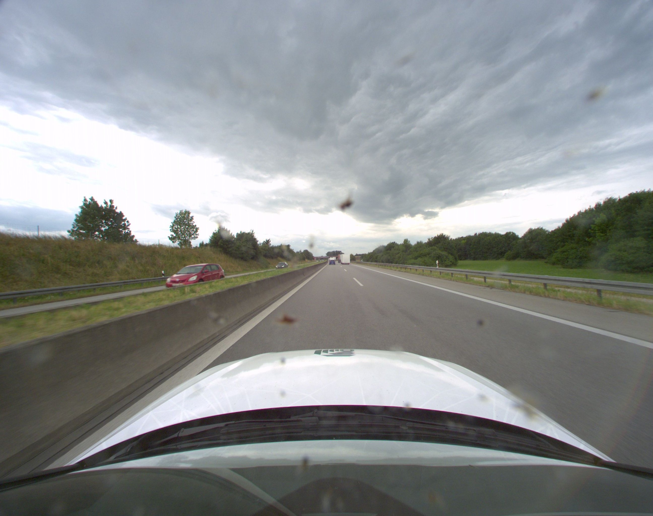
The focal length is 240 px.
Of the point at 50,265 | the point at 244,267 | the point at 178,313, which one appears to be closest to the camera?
the point at 178,313

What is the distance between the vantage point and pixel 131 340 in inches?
124

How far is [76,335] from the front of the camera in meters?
2.52

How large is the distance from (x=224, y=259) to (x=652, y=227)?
70440 mm

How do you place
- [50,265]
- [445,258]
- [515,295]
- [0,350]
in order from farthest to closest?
[445,258] → [50,265] → [515,295] → [0,350]

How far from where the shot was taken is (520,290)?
1045cm

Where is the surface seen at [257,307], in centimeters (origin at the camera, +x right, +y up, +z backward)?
(-227, -156, -752)

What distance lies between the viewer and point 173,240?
46.6 meters

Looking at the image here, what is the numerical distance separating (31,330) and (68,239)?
31027 mm

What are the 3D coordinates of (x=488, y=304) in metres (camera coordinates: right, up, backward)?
(4.95, -1.50, -7.68)

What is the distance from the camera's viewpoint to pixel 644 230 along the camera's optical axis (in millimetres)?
36727

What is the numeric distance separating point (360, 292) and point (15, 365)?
9.85 meters

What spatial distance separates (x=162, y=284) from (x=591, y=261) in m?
72.7

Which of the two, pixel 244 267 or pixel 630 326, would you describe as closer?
pixel 630 326

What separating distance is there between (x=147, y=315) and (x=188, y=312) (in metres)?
0.95

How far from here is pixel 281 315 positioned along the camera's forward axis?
656 cm

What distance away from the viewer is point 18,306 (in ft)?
38.9

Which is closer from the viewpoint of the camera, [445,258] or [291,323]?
[291,323]

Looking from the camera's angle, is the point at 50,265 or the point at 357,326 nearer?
the point at 357,326

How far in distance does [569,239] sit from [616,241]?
2544 cm

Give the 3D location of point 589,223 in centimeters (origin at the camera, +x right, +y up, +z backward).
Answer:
(5501, 684, -5195)

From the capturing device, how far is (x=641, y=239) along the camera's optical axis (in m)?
35.5

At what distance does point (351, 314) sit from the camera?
6.76 meters
